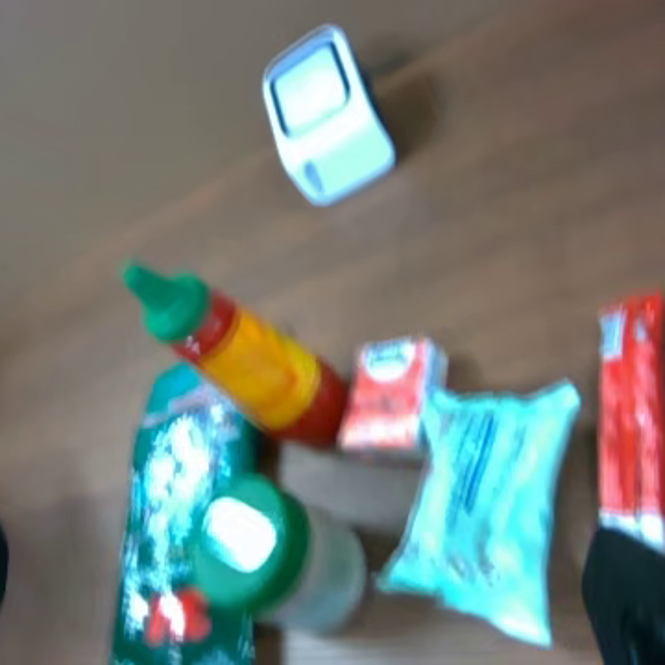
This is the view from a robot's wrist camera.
Input: If I crop a thin strip at a time from the left side, which of the sauce bottle at (283, 385) or the red packet at (636, 483) stays in the picture longer?
(1) the sauce bottle (2) the red packet
Output: (2)
Input: Compared with panning right, does panning the camera left carry more or less chance of the red packet at (636, 483) blocking the middle of the view?
(1) more (2) less
Output: (2)
